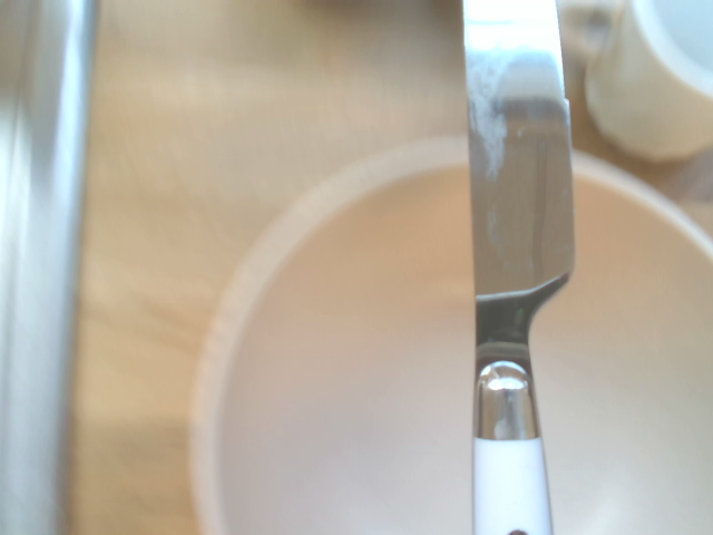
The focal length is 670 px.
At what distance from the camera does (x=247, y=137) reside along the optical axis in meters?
0.315

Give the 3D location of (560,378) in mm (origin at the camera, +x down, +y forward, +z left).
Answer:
(51, 294, -88)

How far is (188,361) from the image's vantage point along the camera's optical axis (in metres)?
0.303

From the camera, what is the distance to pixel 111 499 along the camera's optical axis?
29.6 centimetres

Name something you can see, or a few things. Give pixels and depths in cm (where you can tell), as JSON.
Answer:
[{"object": "knife", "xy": [518, 224]}, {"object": "bowl", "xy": [358, 401], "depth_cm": 28.3}]

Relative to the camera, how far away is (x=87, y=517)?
0.968ft

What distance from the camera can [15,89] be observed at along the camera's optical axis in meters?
0.317

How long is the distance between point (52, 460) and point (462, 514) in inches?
6.91

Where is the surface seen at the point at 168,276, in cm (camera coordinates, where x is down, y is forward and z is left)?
(0.7, 30.5, 8.5)

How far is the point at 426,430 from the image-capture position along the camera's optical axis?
0.944 ft

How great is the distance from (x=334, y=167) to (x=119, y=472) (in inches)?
6.52

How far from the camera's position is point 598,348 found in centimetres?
28.9

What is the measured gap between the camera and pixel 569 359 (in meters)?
0.294

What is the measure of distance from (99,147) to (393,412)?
0.592ft

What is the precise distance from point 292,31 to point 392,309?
14.2 cm
